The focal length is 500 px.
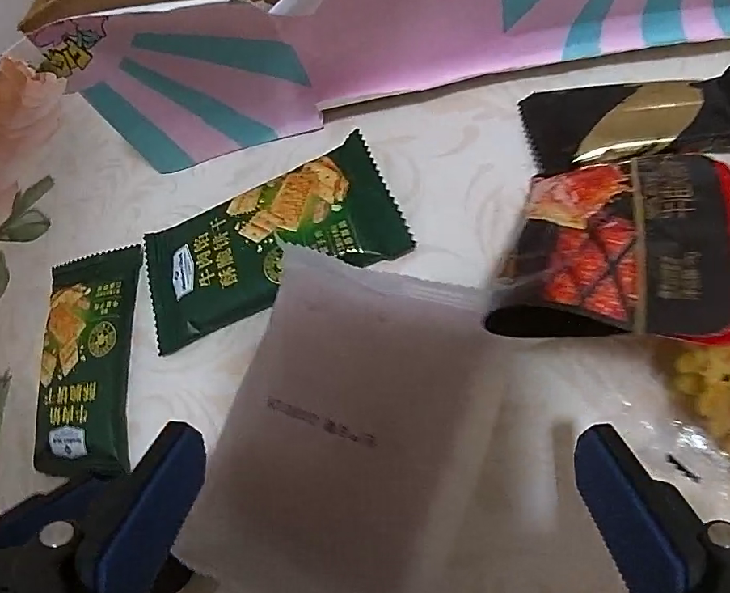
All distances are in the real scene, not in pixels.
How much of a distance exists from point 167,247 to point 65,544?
131 mm

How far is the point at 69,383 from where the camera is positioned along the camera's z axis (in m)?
0.163

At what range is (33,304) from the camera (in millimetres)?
199

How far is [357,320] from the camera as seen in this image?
15.0cm

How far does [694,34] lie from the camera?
15.3cm

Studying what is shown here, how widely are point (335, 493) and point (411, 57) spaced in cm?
14.6

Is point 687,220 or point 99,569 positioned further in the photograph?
point 687,220

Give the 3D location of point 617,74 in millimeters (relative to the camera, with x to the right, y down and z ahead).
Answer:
(99, -88, 165)

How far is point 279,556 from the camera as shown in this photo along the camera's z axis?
0.127 m

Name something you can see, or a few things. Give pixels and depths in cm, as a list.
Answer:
- white pouch [362,431]: 13.6 cm
- black pack [645,124]: 14.7 cm
- red-black pack [637,261]: 10.0 cm

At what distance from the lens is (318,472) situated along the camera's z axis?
13.4 centimetres

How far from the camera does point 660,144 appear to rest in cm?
14.3

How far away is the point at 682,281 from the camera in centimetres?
9.3

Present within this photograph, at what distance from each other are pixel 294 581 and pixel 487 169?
144mm

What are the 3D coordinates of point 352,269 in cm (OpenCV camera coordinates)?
(-0.4, -0.8, 15.6)

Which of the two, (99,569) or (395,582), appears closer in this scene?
(99,569)

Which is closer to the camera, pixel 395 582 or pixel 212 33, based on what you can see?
pixel 395 582

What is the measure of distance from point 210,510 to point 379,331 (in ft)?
0.249
